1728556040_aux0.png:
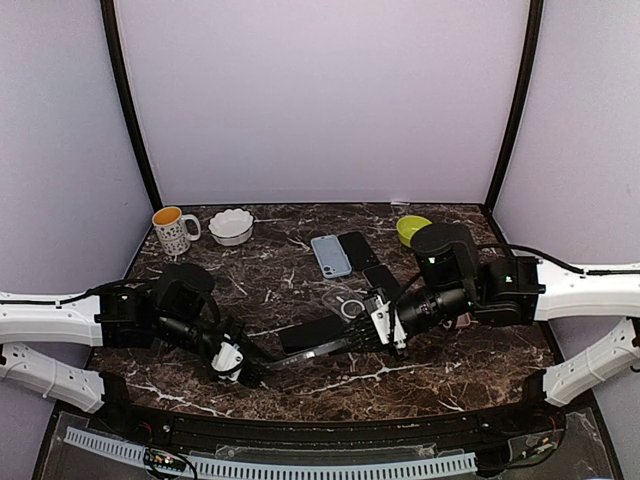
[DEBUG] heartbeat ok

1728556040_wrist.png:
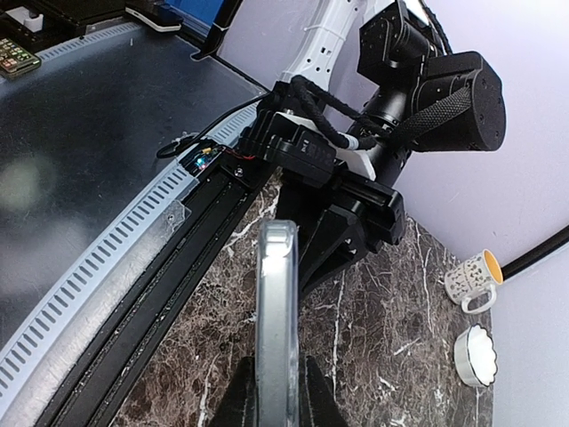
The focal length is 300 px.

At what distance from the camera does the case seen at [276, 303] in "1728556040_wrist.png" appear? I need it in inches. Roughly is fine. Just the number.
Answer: 3
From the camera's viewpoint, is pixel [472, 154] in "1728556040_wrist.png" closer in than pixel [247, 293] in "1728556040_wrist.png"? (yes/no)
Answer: no
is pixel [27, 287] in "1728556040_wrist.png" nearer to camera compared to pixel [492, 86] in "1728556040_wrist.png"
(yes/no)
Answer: no
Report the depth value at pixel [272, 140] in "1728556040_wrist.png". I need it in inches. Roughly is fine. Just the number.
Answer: 6
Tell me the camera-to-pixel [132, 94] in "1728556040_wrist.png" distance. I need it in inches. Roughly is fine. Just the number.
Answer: 18
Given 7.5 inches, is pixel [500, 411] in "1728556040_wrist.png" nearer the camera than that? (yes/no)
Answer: no
